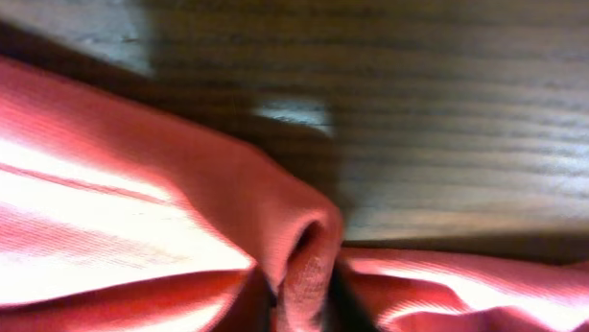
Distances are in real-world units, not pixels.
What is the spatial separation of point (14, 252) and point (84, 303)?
26 mm

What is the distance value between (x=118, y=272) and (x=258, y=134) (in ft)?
0.20

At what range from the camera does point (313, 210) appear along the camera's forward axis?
74 millimetres

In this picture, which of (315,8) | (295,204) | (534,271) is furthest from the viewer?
(534,271)

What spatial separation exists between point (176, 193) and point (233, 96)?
2.5 centimetres

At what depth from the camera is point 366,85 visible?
61mm

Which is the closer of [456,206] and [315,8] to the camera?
[315,8]

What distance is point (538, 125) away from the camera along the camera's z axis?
6.7cm

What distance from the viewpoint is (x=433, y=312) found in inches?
4.03

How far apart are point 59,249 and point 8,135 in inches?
1.41

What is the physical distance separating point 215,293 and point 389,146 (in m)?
0.06

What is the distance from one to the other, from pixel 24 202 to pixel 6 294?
39 mm

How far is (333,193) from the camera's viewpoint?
0.08m

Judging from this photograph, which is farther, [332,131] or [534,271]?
[534,271]

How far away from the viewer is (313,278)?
0.251 feet

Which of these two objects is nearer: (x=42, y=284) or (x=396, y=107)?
(x=396, y=107)

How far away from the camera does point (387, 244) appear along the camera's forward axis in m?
0.09

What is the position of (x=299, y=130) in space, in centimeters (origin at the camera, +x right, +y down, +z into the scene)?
(0.1, -0.8, 6.8)

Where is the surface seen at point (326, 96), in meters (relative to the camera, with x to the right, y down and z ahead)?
(0.006, -0.014, 0.063)

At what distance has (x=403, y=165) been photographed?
0.243 feet

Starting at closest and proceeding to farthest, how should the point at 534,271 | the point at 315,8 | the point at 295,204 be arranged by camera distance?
the point at 315,8 → the point at 295,204 → the point at 534,271

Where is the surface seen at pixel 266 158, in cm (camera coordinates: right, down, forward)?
(-0.6, -0.2, 7.1)

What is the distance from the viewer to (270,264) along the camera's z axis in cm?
7.9
